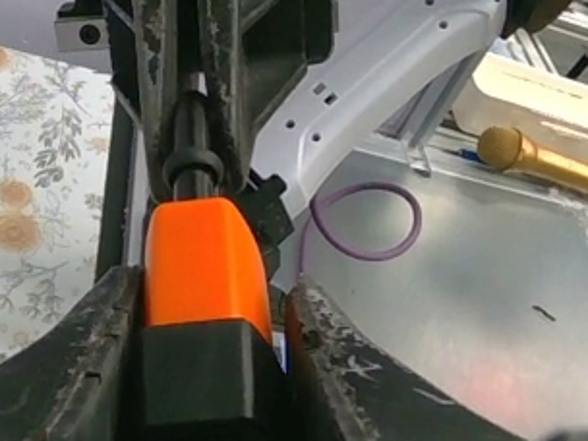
[INFO] camera range to the surface at [254, 76]: 20.6 centimeters
[INFO] the surface at [343, 142] observed depth: 52.8 centimeters
[INFO] the surface at [320, 70] to the surface at [501, 302] straight line: 34.8 centimeters
